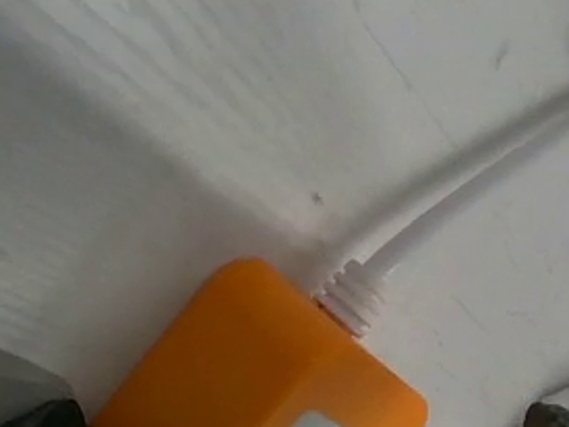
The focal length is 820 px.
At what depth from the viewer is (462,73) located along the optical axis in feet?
0.57

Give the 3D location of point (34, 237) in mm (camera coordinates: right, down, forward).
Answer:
(-39, 4, 130)

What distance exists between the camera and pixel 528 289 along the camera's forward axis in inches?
9.18

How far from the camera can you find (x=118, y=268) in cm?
14.2

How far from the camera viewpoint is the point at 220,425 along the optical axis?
5.38 inches

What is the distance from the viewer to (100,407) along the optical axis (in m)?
0.15

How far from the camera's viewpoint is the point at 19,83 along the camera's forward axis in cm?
11.8

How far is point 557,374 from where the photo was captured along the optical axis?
275 millimetres

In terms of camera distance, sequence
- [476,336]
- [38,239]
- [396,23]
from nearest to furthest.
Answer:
[38,239] < [396,23] < [476,336]

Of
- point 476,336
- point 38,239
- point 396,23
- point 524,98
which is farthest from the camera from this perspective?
point 476,336

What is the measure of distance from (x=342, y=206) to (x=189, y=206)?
0.04 meters

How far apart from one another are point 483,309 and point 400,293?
0.131 ft

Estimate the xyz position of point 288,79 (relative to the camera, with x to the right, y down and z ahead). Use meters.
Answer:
(0.001, -0.023, 0.146)

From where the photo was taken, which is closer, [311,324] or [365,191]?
[311,324]

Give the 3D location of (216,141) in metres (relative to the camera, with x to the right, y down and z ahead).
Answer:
(-0.011, -0.012, 0.143)

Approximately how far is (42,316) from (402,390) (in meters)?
0.07

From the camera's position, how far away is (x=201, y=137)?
14.0 centimetres

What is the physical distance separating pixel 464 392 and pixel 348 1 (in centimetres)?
13.6

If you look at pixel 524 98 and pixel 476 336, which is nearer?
pixel 524 98

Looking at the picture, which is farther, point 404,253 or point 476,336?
point 476,336

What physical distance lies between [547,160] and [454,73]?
5.1 centimetres

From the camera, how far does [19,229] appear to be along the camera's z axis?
0.13 metres

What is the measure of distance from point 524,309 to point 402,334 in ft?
0.18
